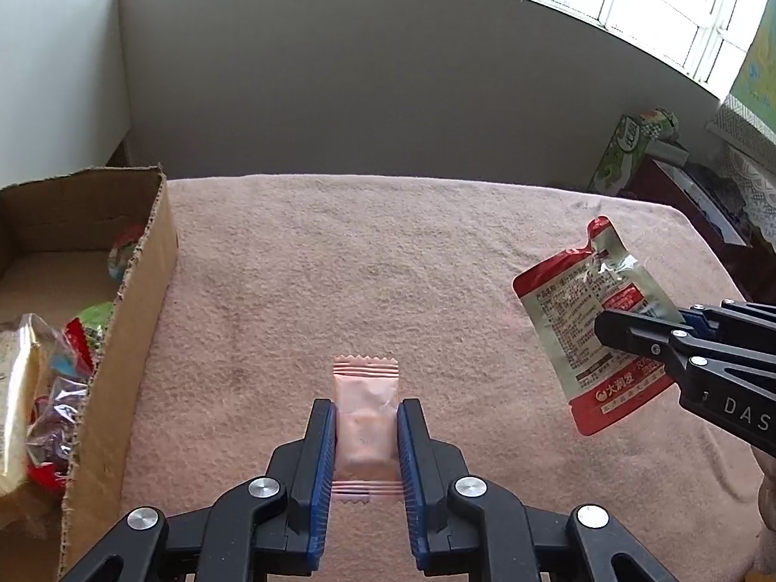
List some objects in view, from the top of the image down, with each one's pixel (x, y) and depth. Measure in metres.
1. cardboard box: [629, 143], 0.782 m
2. green snack packet: [94, 319], 0.188 m

